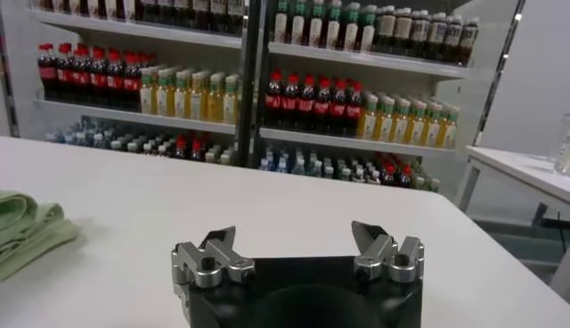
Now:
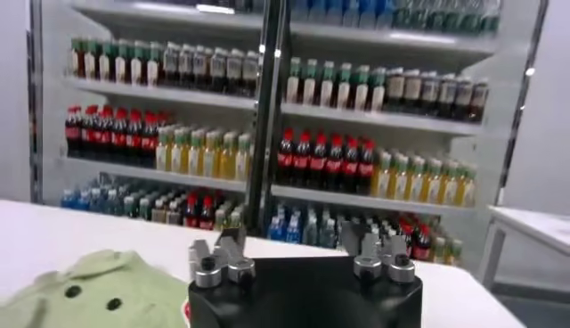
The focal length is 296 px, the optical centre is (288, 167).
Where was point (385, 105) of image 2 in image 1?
[374, 46]
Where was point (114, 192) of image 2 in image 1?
[100, 136]
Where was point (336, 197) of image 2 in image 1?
[323, 139]
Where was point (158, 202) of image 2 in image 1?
[146, 146]
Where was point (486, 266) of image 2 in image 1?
[460, 200]
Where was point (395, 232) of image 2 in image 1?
[379, 173]
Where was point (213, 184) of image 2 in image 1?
[201, 127]
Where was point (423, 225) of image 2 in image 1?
[405, 165]
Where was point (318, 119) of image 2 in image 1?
[306, 60]
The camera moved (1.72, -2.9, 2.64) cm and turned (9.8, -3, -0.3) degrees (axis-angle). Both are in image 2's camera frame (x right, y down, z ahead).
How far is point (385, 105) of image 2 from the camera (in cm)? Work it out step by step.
Same point in image 1: (374, 46)
Lens distortion: small
Without the rotation = (374, 46) rotated by (-9.8, 3, 0.3) degrees = (387, 101)
Shift in y = 101 − 105 = -4 px, too small to triangulate
Depth ≈ 127.3 cm
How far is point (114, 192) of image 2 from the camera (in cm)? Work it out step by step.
Same point in image 1: (100, 136)
Lens distortion: small
Without the rotation = (100, 136) rotated by (-9.8, 3, 0.3) degrees = (122, 186)
Shift in x = 122 − 114 = 8 px, too small to triangulate
Depth ≈ 136.1 cm
